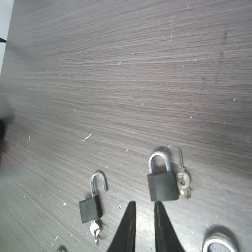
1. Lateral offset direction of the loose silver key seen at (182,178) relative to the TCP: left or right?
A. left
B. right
B. right
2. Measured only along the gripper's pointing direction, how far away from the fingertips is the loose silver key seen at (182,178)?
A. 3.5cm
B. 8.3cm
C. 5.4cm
C. 5.4cm
